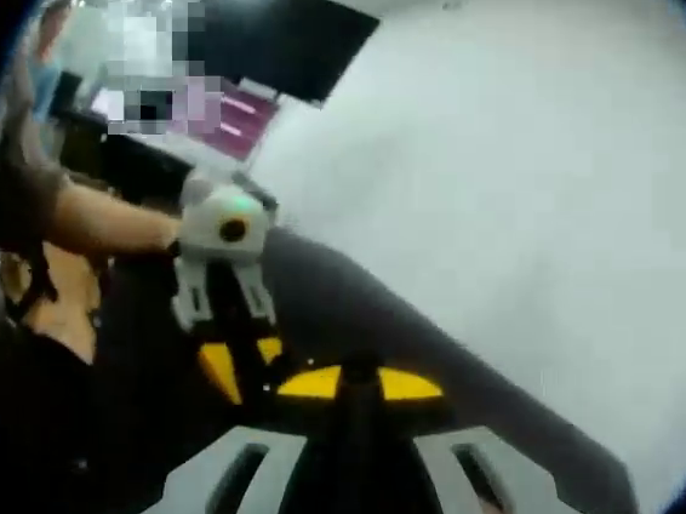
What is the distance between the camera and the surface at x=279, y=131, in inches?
70.8 inches
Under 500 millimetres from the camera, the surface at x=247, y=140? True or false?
False
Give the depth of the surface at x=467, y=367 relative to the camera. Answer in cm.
43.7 centimetres
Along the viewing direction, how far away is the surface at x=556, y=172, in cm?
46.7 centimetres
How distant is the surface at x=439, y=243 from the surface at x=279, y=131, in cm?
164.1 centimetres
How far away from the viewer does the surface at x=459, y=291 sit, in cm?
63.3 centimetres
